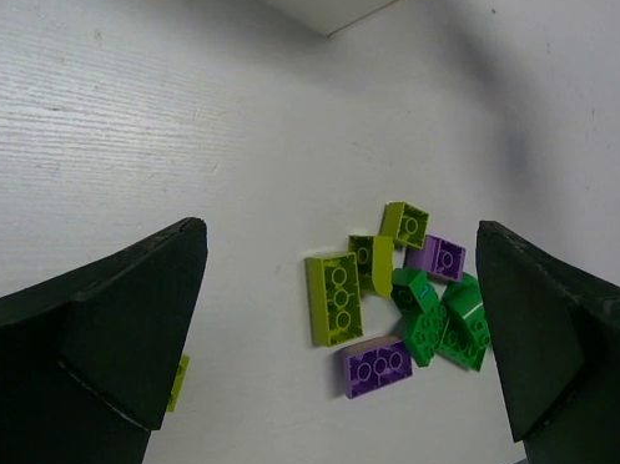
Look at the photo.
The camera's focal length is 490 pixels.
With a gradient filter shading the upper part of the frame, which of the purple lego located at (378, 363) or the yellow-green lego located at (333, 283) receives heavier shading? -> the yellow-green lego
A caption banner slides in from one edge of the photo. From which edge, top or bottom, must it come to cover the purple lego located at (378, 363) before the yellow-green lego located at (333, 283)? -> bottom
